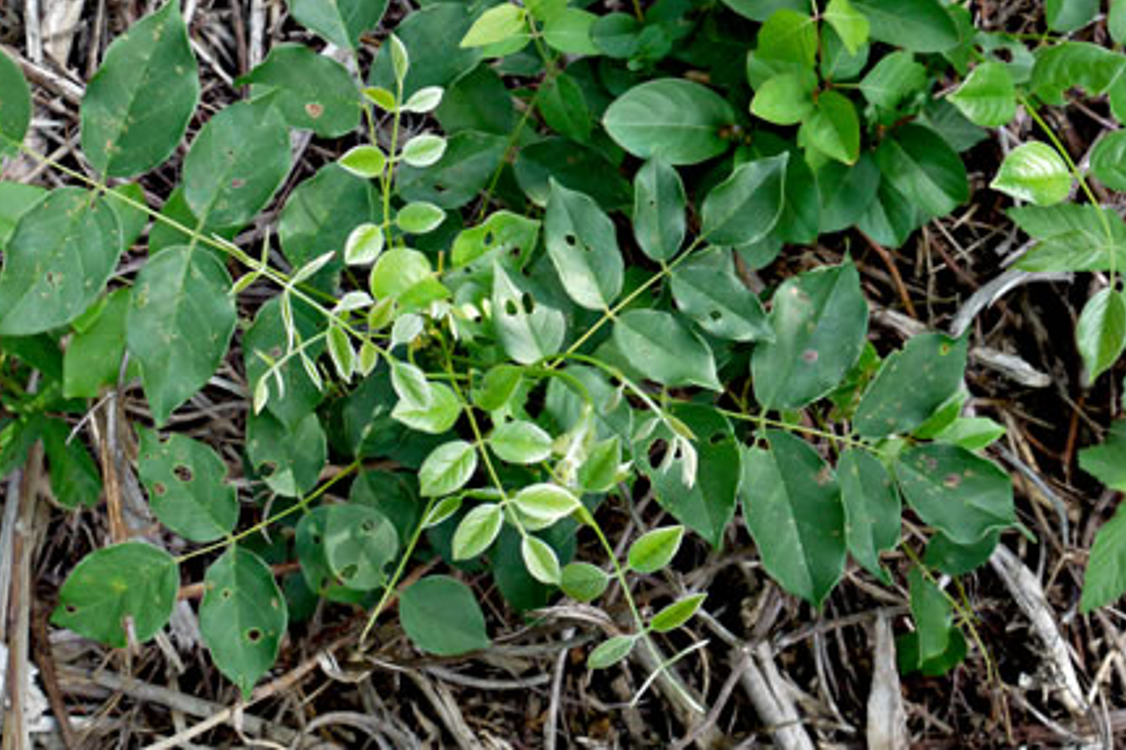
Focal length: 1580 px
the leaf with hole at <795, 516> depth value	46.4 centimeters.
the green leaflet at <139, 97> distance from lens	43.0 centimeters.
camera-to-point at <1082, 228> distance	50.8 centimeters.
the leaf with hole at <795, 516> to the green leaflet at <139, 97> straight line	22.2 centimeters.
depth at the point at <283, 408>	46.4 centimeters.
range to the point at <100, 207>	42.4 centimeters.
